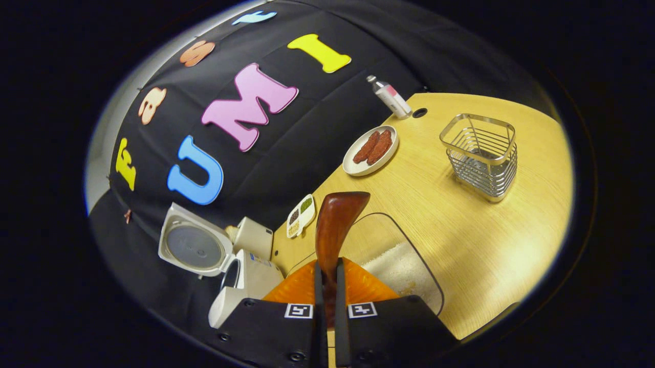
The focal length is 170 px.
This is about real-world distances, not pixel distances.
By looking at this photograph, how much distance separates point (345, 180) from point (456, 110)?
0.411 m

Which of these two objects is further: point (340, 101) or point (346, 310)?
point (340, 101)

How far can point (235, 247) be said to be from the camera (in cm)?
47.0

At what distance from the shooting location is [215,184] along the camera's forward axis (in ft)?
2.141

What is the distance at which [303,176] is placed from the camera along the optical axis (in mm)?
719

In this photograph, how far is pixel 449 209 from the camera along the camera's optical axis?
19.9 cm

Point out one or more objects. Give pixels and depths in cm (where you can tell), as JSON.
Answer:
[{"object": "clear glass tray", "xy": [409, 265]}, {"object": "wooden spoon", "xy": [335, 229], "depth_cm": 10.1}]

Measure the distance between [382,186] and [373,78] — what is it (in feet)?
1.181

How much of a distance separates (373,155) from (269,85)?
1.715 feet

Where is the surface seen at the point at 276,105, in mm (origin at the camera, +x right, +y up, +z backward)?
(-210, 374, -560)

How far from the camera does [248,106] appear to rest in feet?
1.765

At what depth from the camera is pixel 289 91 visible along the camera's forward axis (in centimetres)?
54.4

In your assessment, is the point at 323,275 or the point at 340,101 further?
the point at 340,101

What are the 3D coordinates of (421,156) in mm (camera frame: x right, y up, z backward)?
(203, 75, -312)

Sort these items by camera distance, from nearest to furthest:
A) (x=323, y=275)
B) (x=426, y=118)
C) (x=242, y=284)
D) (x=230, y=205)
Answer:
(x=323, y=275) < (x=242, y=284) < (x=426, y=118) < (x=230, y=205)

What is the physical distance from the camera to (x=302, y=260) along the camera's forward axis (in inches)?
16.13

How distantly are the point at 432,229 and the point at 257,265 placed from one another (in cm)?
38.8

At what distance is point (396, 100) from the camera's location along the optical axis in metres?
0.396
